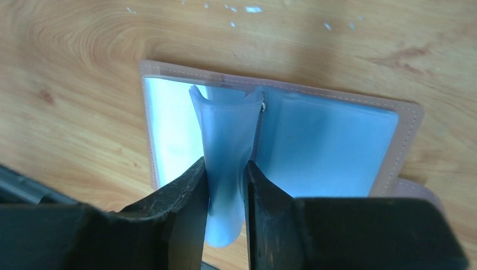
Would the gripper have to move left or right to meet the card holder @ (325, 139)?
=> right
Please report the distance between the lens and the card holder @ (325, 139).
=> 0.133 meters
